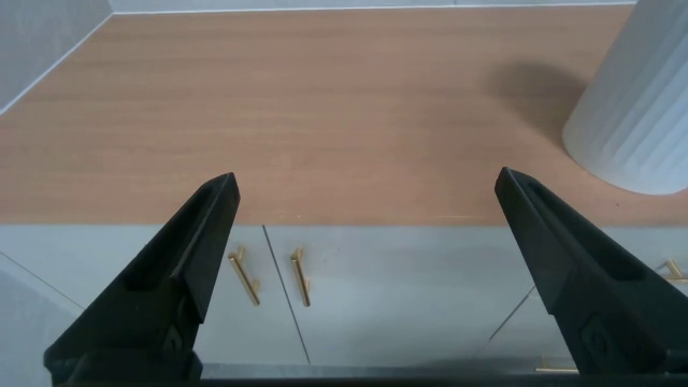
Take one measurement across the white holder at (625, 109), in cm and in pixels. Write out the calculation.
True size ~ 18.9 cm
Endpoints: (625, 24), (625, 188)
Size in the image = 188 - 24 = 164 px
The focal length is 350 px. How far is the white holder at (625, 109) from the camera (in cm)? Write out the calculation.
Distance = focal length * true size / size in the image = 350 * 18.9 / 164 = 40.3 cm
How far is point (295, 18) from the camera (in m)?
0.751
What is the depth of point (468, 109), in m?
0.546
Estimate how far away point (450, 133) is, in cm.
50.5
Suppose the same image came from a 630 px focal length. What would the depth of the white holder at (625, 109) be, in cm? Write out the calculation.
Distance = focal length * true size / size in the image = 630 * 18.9 / 164 = 72.6 cm
